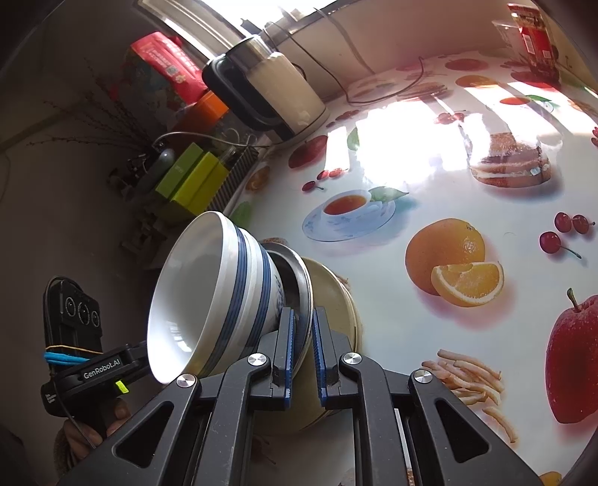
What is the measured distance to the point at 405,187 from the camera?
19.8cm

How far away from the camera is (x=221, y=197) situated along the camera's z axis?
1.521 ft

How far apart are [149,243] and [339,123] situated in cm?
80.4

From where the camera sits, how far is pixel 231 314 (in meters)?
0.094

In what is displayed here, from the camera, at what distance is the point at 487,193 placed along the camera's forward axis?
0.452 feet

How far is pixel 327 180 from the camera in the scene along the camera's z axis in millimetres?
285

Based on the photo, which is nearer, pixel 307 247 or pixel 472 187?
pixel 472 187

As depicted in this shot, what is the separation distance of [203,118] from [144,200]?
1.387 feet

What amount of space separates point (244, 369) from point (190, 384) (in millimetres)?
20

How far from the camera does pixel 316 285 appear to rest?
6.47 inches

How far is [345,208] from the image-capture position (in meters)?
0.236

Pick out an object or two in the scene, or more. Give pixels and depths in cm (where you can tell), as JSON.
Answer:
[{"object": "bowl", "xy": [209, 306]}, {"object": "metal plate", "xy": [299, 283], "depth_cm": 13.4}, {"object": "tan plate", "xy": [336, 295], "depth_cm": 15.1}, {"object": "table", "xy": [411, 179], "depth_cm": 19.8}]

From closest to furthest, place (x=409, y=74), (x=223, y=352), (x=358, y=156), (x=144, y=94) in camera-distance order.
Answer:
1. (x=223, y=352)
2. (x=358, y=156)
3. (x=409, y=74)
4. (x=144, y=94)

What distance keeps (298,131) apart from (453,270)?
1.235ft

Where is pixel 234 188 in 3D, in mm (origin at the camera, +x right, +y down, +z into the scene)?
(-144, -147, 489)

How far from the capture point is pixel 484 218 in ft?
0.433

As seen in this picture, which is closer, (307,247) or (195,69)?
(307,247)

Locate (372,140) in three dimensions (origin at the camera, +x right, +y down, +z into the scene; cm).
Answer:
(9.8, -15.2, 26.9)
